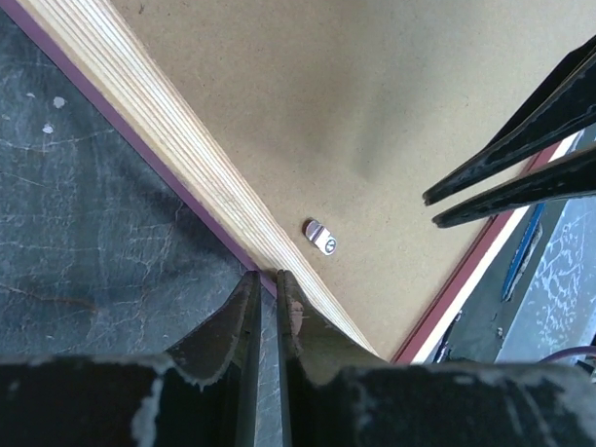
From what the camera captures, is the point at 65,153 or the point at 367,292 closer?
the point at 65,153

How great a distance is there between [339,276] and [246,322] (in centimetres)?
10.0

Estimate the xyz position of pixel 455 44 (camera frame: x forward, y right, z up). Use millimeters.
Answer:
(198, 72, 82)

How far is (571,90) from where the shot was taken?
0.383ft

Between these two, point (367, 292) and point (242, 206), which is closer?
point (242, 206)

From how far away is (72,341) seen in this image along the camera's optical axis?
12.5 cm

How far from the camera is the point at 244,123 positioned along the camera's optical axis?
0.136 metres

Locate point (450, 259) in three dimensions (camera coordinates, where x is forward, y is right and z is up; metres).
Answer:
(0.254, 0.090, -0.021)

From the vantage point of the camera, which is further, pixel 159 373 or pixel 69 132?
pixel 69 132

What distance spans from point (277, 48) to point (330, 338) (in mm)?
95

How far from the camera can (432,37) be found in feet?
0.610

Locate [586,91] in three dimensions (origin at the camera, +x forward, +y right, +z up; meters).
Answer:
(0.114, 0.075, 0.035)

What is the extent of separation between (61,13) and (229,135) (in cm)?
5.7

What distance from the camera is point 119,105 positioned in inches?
3.97

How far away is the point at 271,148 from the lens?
0.478ft

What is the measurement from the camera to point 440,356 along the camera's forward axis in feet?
1.037

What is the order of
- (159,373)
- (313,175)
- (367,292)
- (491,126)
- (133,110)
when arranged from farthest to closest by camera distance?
(491,126)
(367,292)
(313,175)
(133,110)
(159,373)

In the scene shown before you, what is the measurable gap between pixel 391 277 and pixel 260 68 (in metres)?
0.128

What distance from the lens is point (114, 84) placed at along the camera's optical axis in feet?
0.322

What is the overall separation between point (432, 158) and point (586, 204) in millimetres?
326

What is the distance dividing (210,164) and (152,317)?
0.195ft

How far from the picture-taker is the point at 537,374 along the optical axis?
3.5 cm

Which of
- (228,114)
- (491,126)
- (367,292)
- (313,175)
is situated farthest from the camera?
(491,126)
